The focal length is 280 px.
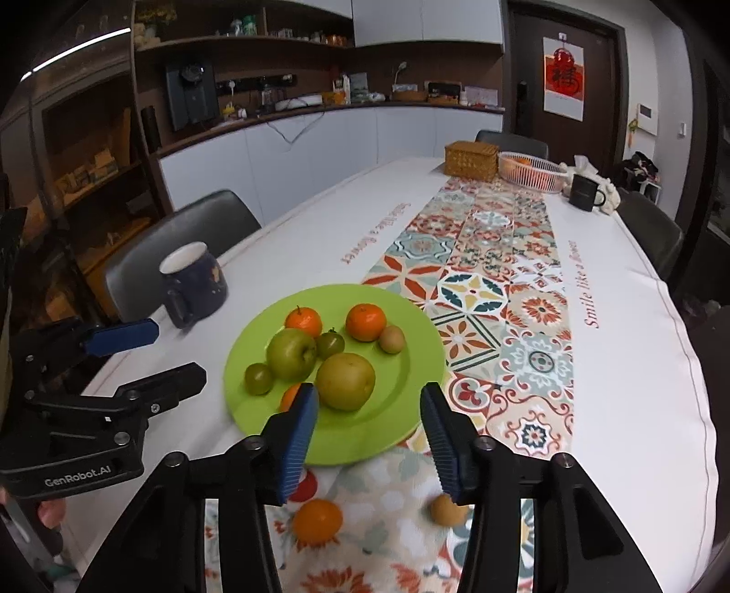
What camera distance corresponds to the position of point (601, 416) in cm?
20.1

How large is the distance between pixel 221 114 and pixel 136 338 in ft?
4.921

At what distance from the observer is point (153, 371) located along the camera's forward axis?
0.283 m

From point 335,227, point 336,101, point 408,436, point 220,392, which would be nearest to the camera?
point 408,436

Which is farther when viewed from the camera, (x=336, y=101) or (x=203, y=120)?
(x=336, y=101)

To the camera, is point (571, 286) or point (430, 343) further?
point (571, 286)

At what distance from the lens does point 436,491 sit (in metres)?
0.183

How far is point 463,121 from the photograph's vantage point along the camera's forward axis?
4.725 ft

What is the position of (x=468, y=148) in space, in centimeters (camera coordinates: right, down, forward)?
(31.3, -52.1, 73.6)

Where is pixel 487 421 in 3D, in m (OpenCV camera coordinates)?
(0.105, 0.096, 0.223)

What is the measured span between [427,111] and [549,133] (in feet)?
3.313

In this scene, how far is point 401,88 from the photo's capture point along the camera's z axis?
1590mm

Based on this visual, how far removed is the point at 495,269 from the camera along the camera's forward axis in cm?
39.1

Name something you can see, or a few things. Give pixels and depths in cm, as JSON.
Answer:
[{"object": "dark blue mug", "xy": [194, 283], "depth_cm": 31.5}, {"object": "yellow pear", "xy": [345, 380], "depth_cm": 21.5}, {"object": "green plate", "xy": [402, 364], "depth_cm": 26.9}, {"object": "small brown fruit", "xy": [446, 509], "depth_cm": 15.3}, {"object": "green apple", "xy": [291, 355], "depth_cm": 24.0}]

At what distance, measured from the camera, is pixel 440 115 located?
147.4cm

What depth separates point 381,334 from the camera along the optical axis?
28.6 centimetres

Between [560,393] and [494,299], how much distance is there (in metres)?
0.154

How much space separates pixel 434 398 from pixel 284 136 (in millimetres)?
1331
